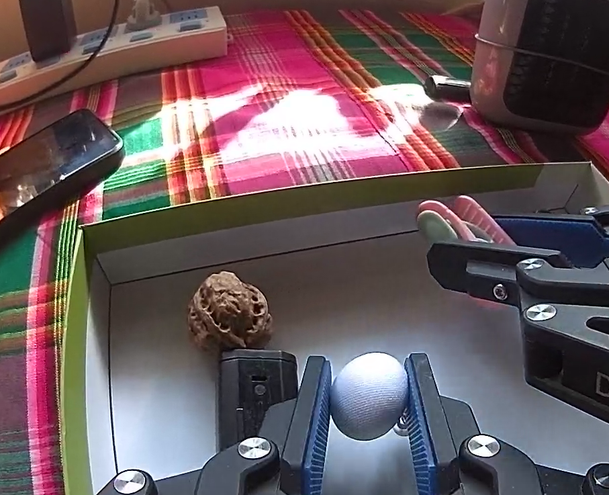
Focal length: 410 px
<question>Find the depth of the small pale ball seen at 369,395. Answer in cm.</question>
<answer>It's roughly 10.2 cm from the lens.</answer>
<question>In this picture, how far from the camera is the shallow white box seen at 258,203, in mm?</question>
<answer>About 151 mm.</answer>
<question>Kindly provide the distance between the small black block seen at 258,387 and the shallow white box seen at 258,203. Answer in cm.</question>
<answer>Somewhere around 6.7 cm.</answer>
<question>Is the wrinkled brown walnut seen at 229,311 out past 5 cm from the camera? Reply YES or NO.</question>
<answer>YES</answer>
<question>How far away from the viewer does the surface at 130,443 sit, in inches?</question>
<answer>It's 4.7 in away.</answer>
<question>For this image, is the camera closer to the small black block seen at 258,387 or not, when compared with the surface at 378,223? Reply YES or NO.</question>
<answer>YES</answer>
